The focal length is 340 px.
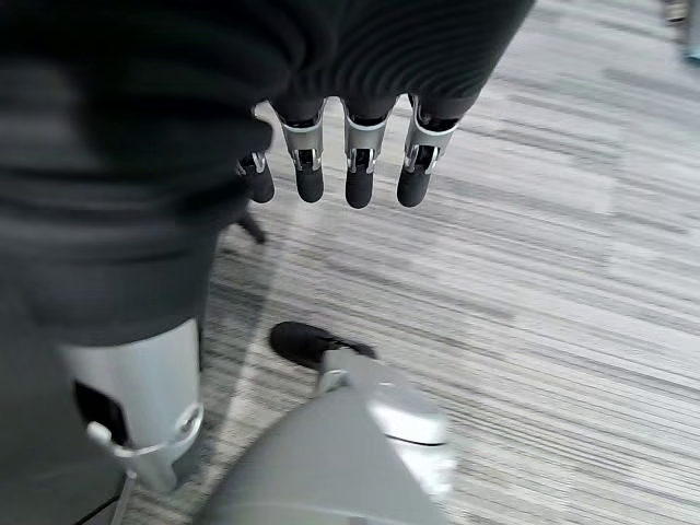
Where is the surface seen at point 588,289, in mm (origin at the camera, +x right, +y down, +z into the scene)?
(414, 16, 563)

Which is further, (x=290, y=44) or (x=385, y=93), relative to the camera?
(x=385, y=93)

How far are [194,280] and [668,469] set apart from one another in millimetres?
737

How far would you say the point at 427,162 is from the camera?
0.493 feet

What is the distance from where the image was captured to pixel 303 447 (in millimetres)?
134

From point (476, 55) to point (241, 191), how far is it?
5.7 cm

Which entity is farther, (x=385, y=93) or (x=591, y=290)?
(x=591, y=290)

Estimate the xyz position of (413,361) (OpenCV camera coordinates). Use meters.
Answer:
(0.129, 0.131, 0.554)

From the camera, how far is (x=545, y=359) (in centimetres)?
54.3

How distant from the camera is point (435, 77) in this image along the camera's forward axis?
0.262 feet

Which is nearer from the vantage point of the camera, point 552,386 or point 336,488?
point 336,488

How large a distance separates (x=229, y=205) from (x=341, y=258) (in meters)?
0.54

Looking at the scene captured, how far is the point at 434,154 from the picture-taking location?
147 millimetres

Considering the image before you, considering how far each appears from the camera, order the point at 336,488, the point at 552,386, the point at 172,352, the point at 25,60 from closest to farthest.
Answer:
the point at 25,60 → the point at 172,352 → the point at 336,488 → the point at 552,386

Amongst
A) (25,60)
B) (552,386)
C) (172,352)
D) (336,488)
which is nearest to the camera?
(25,60)

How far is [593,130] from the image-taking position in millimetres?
630

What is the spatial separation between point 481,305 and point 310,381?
30.6 cm

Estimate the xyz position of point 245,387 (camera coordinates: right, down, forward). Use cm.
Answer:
(-14.2, 17.6, 56.4)

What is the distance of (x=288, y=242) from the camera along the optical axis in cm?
61.6

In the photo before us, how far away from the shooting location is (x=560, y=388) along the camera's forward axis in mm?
533

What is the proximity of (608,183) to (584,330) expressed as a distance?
267mm

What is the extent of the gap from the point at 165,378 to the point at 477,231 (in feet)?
1.99

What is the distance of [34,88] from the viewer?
41 mm
